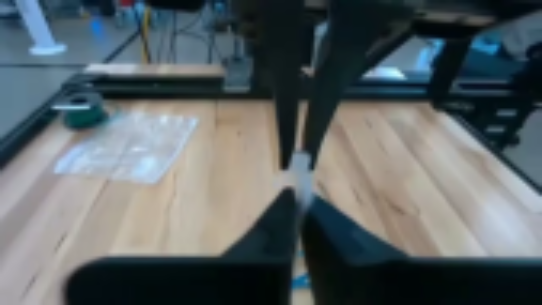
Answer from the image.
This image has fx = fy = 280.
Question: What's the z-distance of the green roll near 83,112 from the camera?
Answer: Approximately 0.43 m.

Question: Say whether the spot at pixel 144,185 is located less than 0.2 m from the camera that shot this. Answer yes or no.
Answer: No.

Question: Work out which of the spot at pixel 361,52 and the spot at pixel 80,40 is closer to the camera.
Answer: The spot at pixel 361,52.

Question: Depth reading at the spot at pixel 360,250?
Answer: Approximately 0.06 m.

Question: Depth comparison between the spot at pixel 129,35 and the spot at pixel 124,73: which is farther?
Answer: The spot at pixel 129,35.

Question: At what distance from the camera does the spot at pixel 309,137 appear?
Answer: Approximately 0.13 m.

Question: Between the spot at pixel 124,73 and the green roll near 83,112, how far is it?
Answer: Approximately 0.18 m.

